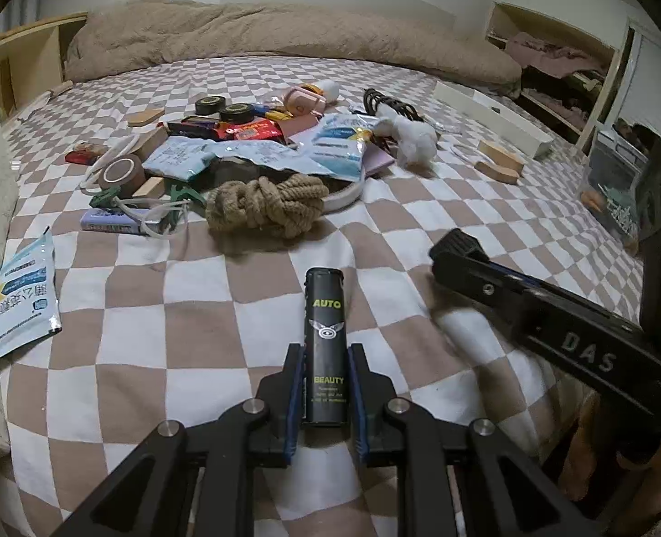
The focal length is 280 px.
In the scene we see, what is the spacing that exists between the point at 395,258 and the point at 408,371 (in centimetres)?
8.0

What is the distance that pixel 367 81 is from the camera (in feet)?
1.917

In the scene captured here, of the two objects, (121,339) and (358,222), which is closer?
(121,339)

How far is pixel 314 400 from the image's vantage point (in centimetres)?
10.2

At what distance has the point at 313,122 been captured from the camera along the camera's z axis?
0.289 meters

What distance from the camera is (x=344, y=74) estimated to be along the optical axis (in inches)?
23.57

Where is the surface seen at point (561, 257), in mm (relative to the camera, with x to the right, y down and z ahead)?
(259, -16, 234)

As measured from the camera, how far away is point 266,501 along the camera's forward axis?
0.081 m

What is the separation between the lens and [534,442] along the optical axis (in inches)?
4.22

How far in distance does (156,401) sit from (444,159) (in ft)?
1.235

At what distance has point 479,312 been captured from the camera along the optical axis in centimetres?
16.3

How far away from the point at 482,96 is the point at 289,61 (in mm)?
614

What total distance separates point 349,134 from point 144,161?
0.190 metres

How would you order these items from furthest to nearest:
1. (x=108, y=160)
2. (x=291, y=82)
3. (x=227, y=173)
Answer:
(x=291, y=82) → (x=108, y=160) → (x=227, y=173)

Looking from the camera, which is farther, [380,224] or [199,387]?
[380,224]

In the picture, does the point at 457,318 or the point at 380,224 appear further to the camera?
the point at 380,224

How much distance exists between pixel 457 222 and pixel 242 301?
192mm

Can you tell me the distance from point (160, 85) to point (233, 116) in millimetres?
343

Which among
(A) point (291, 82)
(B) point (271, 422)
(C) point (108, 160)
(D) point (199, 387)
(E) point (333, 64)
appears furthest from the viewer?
(E) point (333, 64)

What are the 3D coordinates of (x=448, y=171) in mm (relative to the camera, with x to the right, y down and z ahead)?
(142, -117, 302)

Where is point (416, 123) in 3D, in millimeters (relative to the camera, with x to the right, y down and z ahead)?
(93, -157, 265)

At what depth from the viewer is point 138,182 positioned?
185 mm

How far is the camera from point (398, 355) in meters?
0.135
